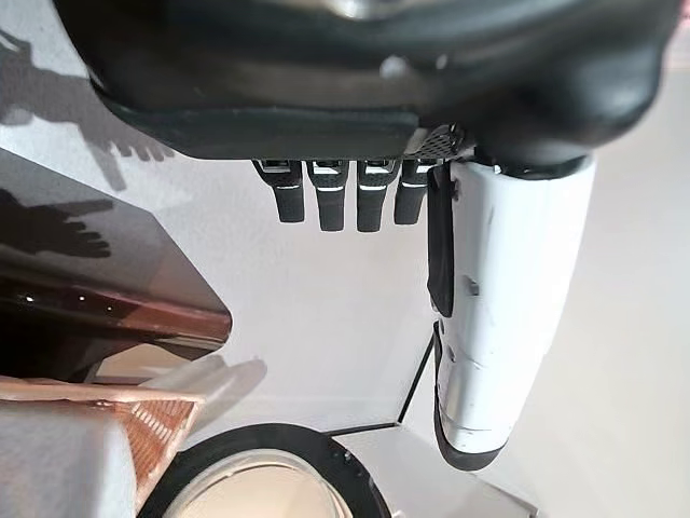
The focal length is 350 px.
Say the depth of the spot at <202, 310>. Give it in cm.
I'd say 39.3 centimeters.
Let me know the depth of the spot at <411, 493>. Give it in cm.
It's 104.7 centimeters away.
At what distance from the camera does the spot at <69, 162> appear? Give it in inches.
Estimated at 20.4 inches.
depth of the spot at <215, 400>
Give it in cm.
Depth: 84.8 centimeters.
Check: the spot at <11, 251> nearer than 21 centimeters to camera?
no
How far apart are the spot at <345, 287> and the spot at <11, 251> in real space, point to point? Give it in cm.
Close to 84.0 centimeters.
